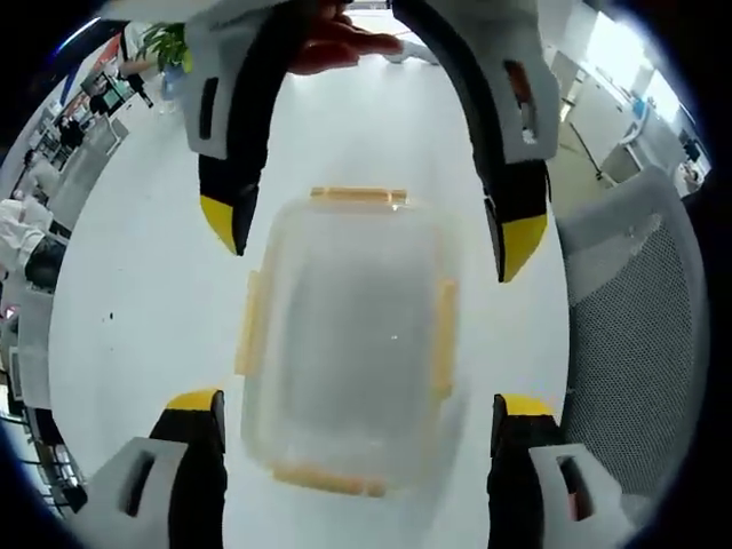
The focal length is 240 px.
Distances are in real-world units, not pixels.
distance pixel (238,349) to pixel (371,421) ... 12.9 centimeters
distance to pixel (316,149) minus distance to pixel (238,349) ... 6.7 centimeters
farther item, pixel (284,236) vs pixel (371,421) ... pixel (284,236)
3D dist pixel (159,253) to pixel (316,149) ... 24.4 centimeters
closer one (pixel (159,253), pixel (478,296)) ... pixel (478,296)
depth at pixel (450,340) ... 18.4 centimeters
pixel (478,296) → pixel (450,340) length ... 4.6 centimeters
